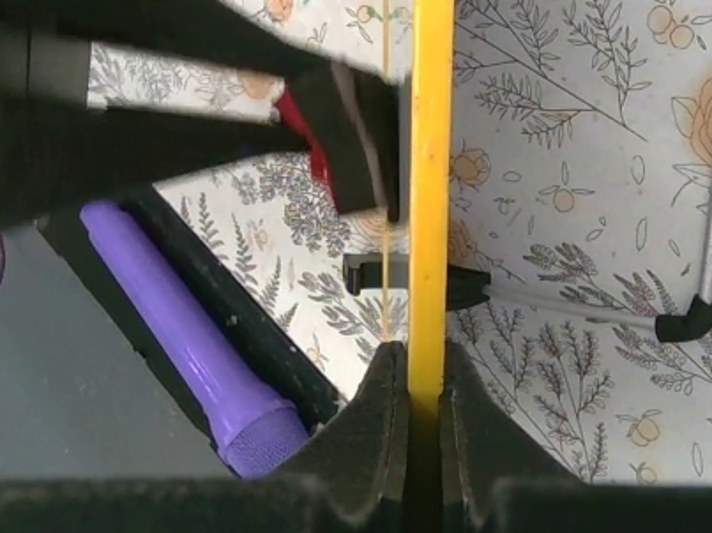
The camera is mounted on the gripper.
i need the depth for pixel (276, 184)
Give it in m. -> About 0.391 m
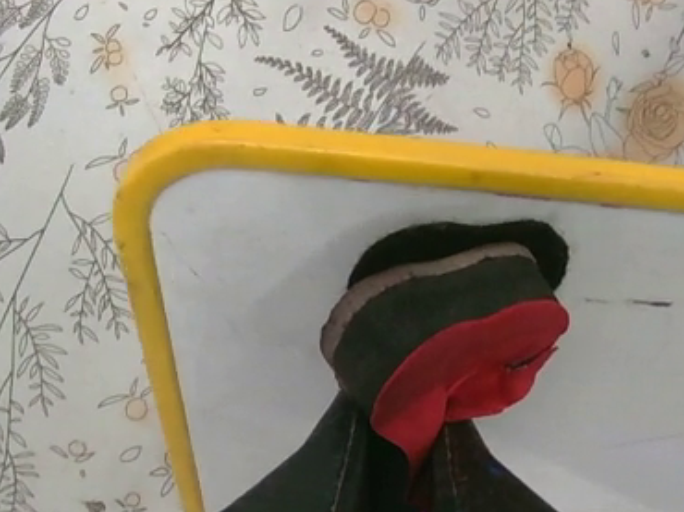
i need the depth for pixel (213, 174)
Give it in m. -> About 0.106 m
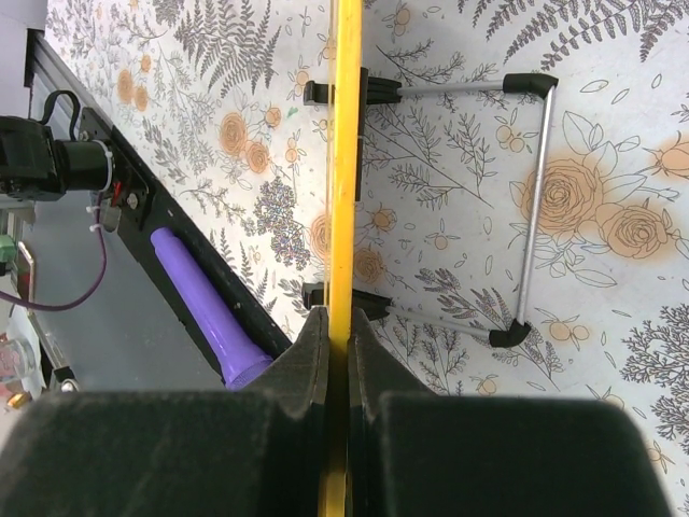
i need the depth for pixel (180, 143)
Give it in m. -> About 0.454 m
